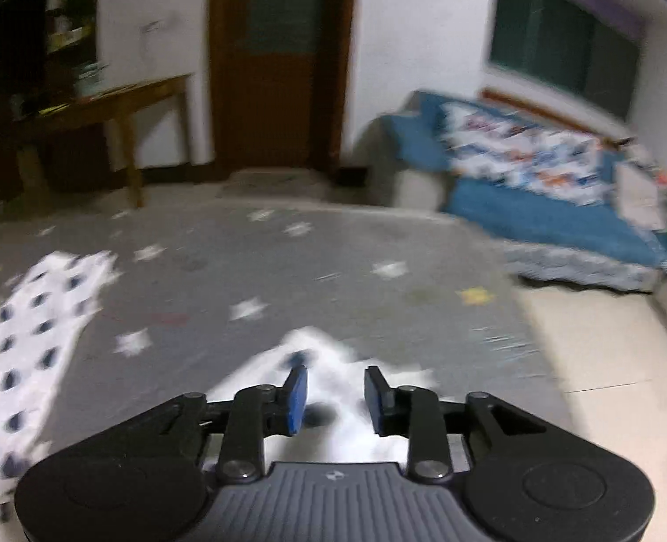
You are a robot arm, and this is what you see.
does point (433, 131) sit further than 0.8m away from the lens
Yes.
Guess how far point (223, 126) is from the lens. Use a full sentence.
From the viewpoint of this photo, point (223, 126) is 2.02m away.
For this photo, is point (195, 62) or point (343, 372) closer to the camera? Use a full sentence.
Between point (195, 62) and point (343, 372), the one more in the foreground is point (343, 372).
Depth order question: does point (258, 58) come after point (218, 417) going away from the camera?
Yes.
